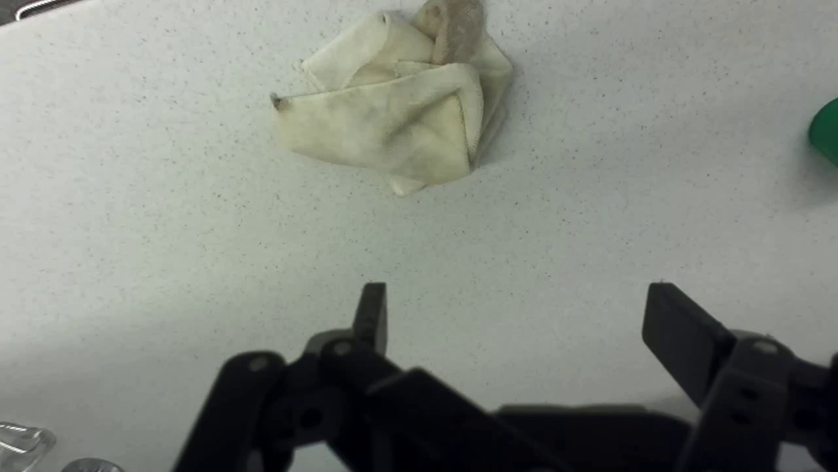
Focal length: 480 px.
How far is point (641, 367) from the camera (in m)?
0.585
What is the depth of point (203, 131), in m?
0.390
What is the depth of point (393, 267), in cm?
47.6
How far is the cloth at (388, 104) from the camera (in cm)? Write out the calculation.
Physical size ~ 19.5 cm
Opposite edges: (280, 137), (511, 68)
Apparent size = sqrt((511 - 280)**2 + (137 - 68)**2) = 241 px
Distance = focal length * physical size / apparent size = 480 * 19.5 / 241 = 38.8 cm
